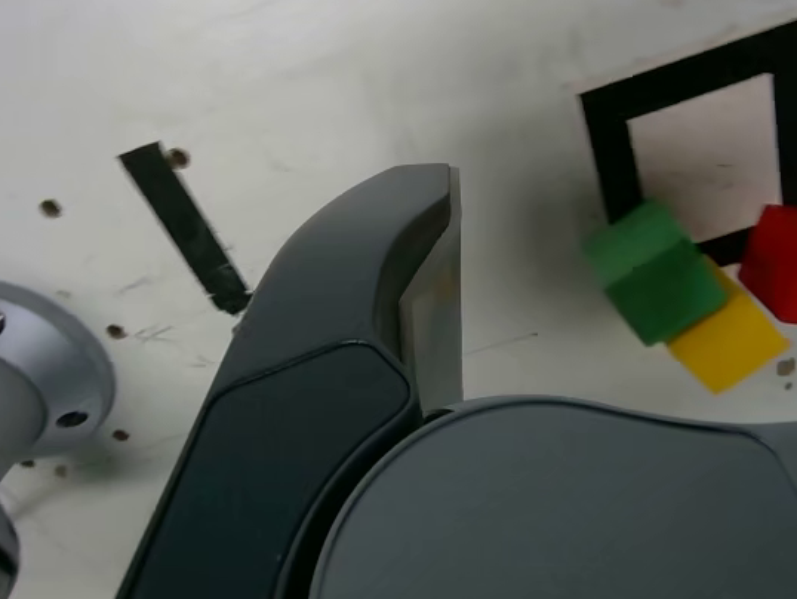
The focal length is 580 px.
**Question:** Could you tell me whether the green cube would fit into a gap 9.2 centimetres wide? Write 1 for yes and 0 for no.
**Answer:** 1

